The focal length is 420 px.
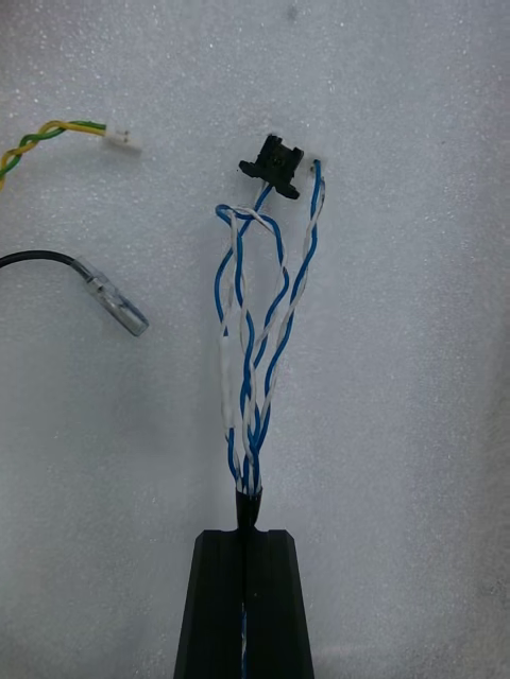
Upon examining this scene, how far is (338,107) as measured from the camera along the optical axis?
0.330 feet

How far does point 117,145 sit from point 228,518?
0.107 meters

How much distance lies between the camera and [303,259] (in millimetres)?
110

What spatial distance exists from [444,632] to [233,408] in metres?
0.130

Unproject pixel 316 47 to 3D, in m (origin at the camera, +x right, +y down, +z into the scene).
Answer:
(0.016, -0.068, 0.096)

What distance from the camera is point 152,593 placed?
131 mm

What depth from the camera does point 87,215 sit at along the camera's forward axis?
0.097 metres

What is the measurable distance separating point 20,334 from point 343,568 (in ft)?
0.413

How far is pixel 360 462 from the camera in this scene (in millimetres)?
131

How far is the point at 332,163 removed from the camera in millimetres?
104

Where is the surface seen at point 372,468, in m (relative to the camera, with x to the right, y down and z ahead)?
(0.040, 0.041, 0.133)

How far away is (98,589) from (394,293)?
0.125 metres

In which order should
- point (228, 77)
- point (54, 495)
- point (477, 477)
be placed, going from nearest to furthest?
point (228, 77) → point (54, 495) → point (477, 477)

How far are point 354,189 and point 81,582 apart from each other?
137 millimetres

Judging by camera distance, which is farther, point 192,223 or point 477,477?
point 477,477

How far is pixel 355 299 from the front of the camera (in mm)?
115

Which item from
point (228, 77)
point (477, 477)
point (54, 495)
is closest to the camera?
point (228, 77)

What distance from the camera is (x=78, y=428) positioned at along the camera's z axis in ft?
0.366

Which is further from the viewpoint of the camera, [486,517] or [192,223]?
[486,517]

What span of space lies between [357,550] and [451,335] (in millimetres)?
78

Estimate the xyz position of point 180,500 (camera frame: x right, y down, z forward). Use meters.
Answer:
(-0.019, 0.048, 0.123)

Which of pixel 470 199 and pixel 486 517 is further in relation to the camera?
pixel 486 517

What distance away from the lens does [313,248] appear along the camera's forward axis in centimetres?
10.9
